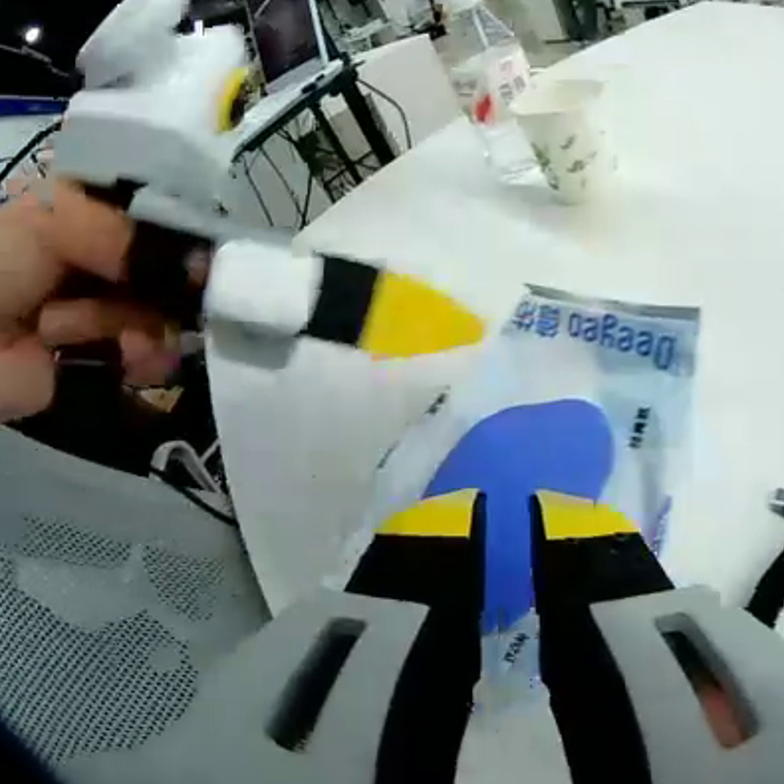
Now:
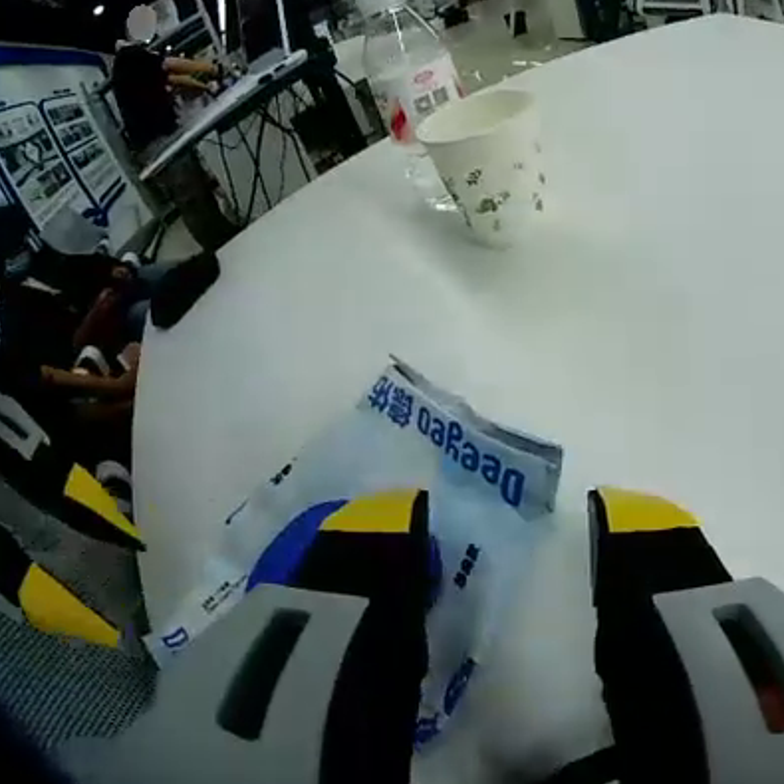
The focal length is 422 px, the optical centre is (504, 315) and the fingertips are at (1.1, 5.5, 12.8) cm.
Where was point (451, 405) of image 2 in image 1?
[599, 304]
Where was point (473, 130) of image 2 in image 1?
[566, 103]
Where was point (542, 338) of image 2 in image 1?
[642, 261]
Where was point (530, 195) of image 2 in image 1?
[611, 156]
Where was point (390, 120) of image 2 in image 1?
[474, 106]
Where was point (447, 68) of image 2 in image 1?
[521, 59]
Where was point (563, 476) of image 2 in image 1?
[701, 331]
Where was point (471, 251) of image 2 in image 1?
[555, 208]
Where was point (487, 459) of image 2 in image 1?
[641, 335]
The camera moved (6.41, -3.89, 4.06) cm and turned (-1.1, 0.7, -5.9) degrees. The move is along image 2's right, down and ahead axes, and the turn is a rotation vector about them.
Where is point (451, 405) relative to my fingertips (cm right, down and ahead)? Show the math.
Same point in image 1: (599, 304)
Lens distortion: small
Without the rotation = (599, 304) rotated by (1.1, -0.7, 5.9) degrees = (595, 305)
Shift in x = 595 - 451 = 144 px
Pixels from centre = 595 - 504 = 91 px
Depth = (focal length * move right - pixels from centre * move ahead) / shift = (422 * 6.41 - 91 * 4.06) / 144 = (2705.02 - 369.46) / 144 = 2335.56 / 144 = 16.2 cm
Right of the camera ≈ -2.1 cm
Down from the camera ≈ 3.6 cm
From the fingertips = (right, down, depth) - fingertips = (-2.1, 3.6, 16.2) - (1.1, 5.5, 12.8) = (-3.2, -1.9, 3.4) cm
If I closed now, would that point be between the fingertips? no
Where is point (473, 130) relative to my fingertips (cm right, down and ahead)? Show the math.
Same point in image 1: (566, 103)
Lens distortion: too large to triangulate
Depth ≈ 23.3 cm
Right of the camera ≈ -1.9 cm
Down from the camera ≈ -11.0 cm
From the fingertips = (right, down, depth) - fingertips = (-1.9, -11.0, 23.3) - (1.1, 5.5, 12.8) = (-3.0, -16.5, 10.5) cm
If I closed now, would that point be between the fingertips? no
